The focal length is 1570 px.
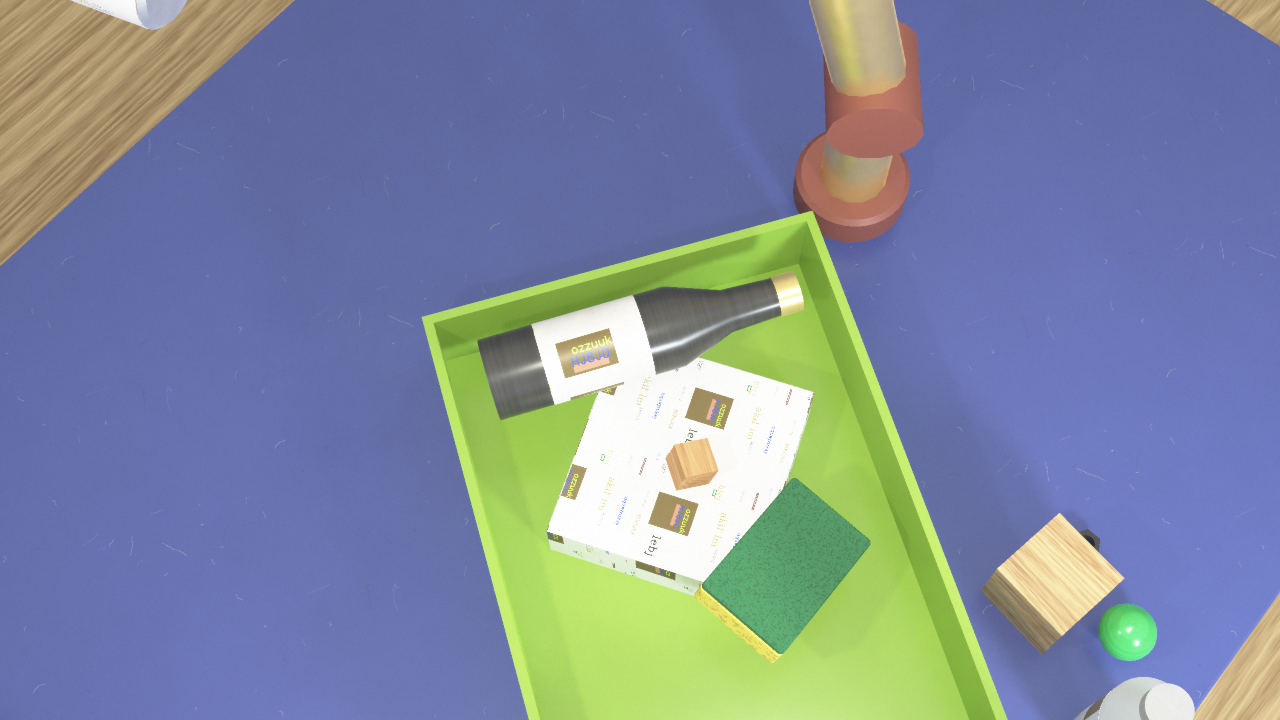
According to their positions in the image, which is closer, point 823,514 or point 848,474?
point 823,514

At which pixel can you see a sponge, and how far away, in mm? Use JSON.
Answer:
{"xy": [782, 570], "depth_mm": 1061}

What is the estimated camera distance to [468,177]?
1.275 meters

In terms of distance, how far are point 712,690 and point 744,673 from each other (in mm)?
26

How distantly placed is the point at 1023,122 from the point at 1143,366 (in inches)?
8.96

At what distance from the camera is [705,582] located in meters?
1.045

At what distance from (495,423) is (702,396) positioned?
163 millimetres

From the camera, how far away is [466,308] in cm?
114.8

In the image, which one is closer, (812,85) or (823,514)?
(823,514)

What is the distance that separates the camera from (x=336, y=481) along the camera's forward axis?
1.177 meters

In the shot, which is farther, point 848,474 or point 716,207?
point 716,207

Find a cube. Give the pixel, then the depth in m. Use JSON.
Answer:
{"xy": [1051, 583], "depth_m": 1.078}

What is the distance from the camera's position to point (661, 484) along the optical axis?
111.9 centimetres

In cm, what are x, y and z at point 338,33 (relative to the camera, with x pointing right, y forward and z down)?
(-25.5, 133.0, -27.6)

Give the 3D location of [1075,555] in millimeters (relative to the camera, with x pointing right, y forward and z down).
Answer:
(300, 1085, 135)

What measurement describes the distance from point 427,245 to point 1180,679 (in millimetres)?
651

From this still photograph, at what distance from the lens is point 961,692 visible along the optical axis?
1.101 m

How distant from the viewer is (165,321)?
4.033 ft

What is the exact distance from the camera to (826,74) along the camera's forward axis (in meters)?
1.119
